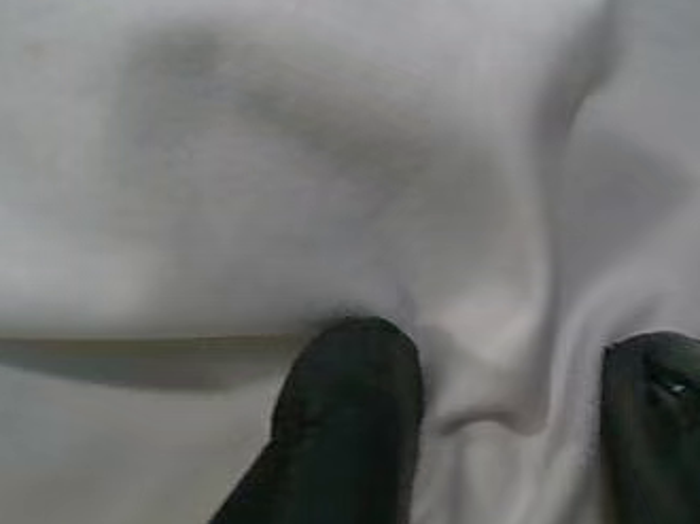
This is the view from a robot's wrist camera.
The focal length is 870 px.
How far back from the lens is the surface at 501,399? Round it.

10 cm

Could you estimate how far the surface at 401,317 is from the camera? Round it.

10 cm

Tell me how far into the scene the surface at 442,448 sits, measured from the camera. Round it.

10 cm

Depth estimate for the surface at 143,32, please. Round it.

9 cm

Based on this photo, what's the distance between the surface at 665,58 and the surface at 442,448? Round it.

6 cm

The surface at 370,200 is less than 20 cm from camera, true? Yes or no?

Yes

